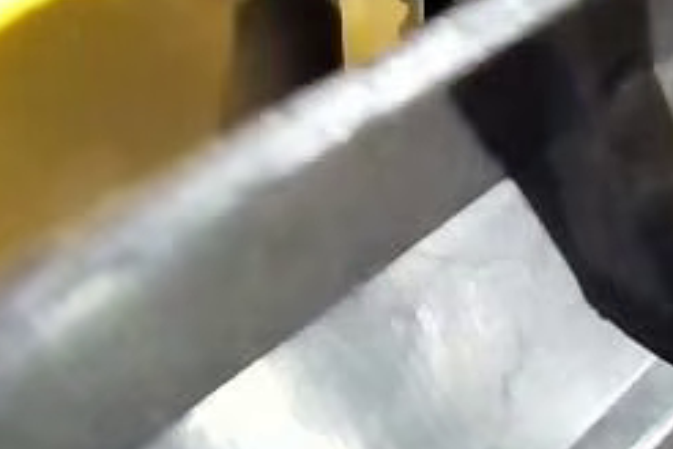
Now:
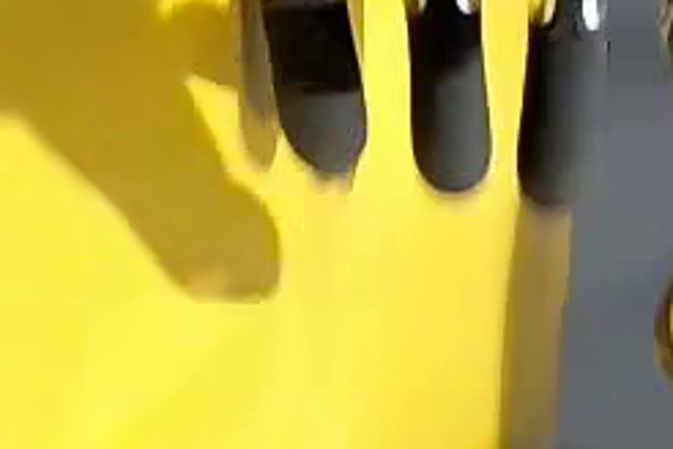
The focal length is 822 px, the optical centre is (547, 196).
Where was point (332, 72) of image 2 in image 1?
moved
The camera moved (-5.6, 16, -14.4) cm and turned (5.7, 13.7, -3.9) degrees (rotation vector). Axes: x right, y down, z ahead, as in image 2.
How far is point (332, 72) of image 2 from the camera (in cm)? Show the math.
Match in image 1: it moved, so can't triangulate
Depth ~ 16.3 cm
